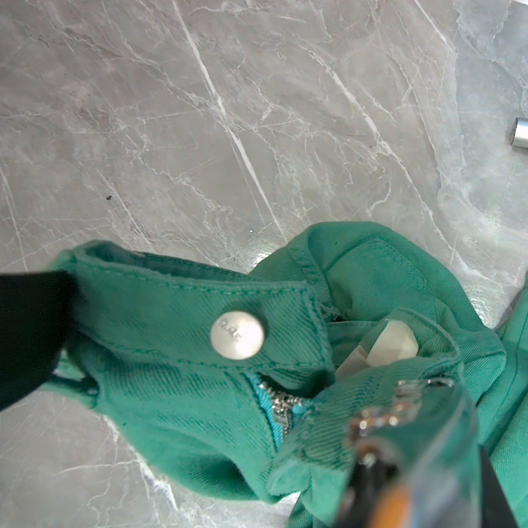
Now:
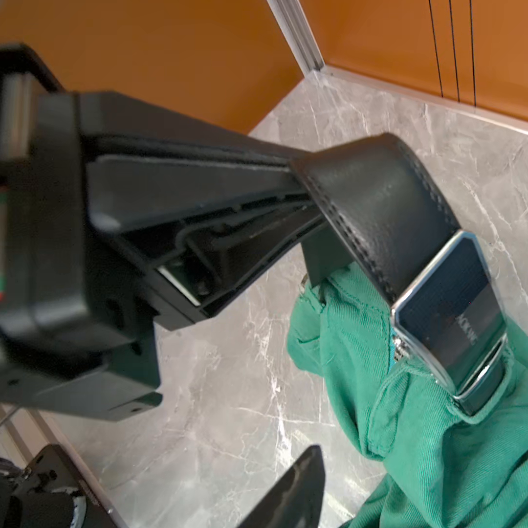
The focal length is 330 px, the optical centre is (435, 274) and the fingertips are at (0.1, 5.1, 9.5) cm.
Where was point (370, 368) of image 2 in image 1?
[240, 444]
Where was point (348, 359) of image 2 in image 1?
[194, 442]
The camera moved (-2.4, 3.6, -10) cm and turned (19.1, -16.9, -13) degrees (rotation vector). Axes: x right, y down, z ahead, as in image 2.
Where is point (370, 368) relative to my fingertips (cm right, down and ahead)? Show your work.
Same point in image 1: (240, 444)
Lens distortion: small
With the camera's turn undone = (240, 444) rotated by (-19.1, 16.9, 13) degrees = (281, 528)
Shift in y = 528 − 368 = 160 px
Pixels from centre = 528 − 274 = 254 px
Depth = (focal length × move down − pixels from centre × move ahead) / shift = (330 × 3.6 − 254 × (-10)) / 160 = (1188 − (-2540)) / 160 = 3728 / 160 = 23.3 cm
Right of the camera ≈ -4.6 cm
Down from the camera ≈ 6.2 cm
From the fingertips = (right, down, depth) − fingertips = (-4.6, 6.2, 23.3) − (0.1, 5.1, 9.5) = (-4.7, 1.1, 13.8) cm
Between the fingers? no
